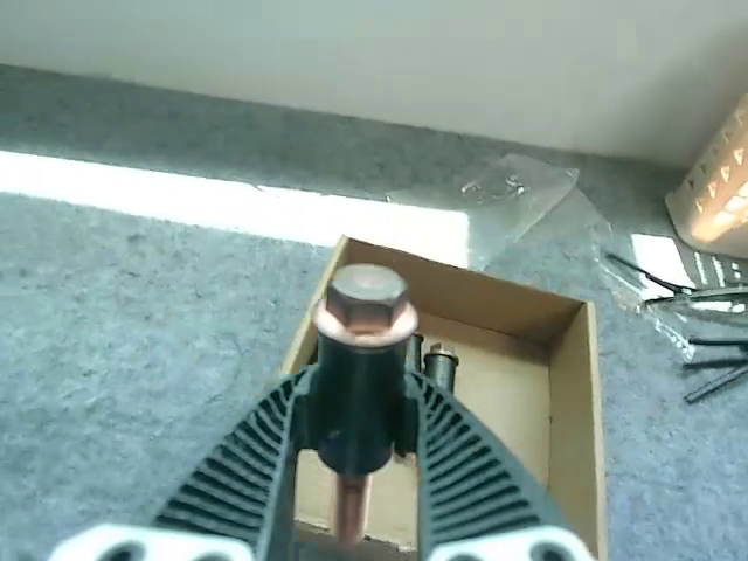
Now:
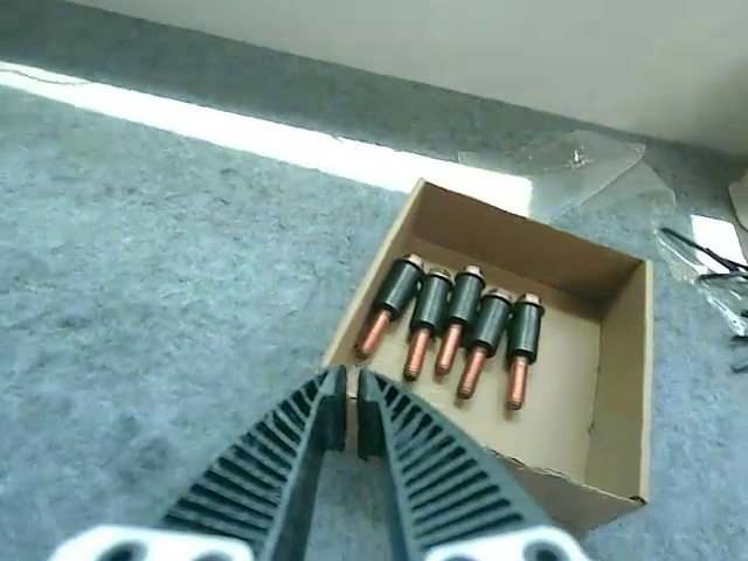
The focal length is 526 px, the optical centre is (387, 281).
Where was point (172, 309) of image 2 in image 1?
[74, 410]
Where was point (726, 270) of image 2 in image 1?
[670, 293]
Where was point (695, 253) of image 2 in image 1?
[639, 276]
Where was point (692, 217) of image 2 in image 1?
[632, 237]
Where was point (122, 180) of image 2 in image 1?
[13, 262]
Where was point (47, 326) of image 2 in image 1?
out of view
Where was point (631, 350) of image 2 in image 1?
[580, 404]
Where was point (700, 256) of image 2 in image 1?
[644, 279]
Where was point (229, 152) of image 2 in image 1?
[137, 215]
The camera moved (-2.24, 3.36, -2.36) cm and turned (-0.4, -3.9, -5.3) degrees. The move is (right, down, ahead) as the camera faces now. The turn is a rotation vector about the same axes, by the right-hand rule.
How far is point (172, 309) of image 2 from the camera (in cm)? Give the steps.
Same point in image 1: (74, 410)
Lens distortion: small
Corrected for the turn = (74, 410) rotated by (0.4, 3.9, 5.3) degrees = (111, 375)
Disparity in y = 375 - 309 = 66 px
Pixels from centre = 375 - 281 = 94 px
Depth = (focal length × move down - pixels from centre × move ahead) / disparity = (526 × 3.36 - 94 × (-2.36)) / 66 = (1767.36 - (-221.84)) / 66 = 1989.2 / 66 = 30.1 cm
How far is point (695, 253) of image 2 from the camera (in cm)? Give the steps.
Same point in image 1: (639, 276)
Lens distortion: small
Corrected for the turn = (639, 276) rotated by (0.4, 3.9, 5.3) degrees = (684, 298)
Disparity in y = 298 - 253 = 45 px
Pixels from centre = 298 - 281 = 17 px
Depth = (focal length × move down - pixels from centre × move ahead) / disparity = (526 × 3.36 - 17 × (-2.36)) / 45 = (1767.36 - (-40.12)) / 45 = 1807.48 / 45 = 40.2 cm
